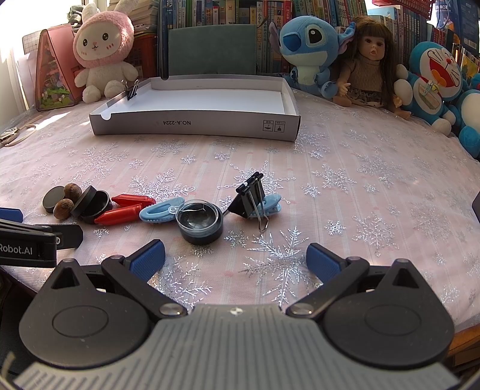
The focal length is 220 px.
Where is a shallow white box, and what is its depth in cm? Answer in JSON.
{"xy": [212, 117], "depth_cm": 26.0}
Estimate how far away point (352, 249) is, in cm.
15.6
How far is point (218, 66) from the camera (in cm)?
47.1
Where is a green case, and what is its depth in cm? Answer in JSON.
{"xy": [220, 49], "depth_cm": 45.1}
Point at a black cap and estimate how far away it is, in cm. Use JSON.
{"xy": [55, 194], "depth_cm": 18.3}
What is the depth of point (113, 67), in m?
0.430
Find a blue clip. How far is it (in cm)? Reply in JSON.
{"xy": [157, 213], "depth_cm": 16.8}
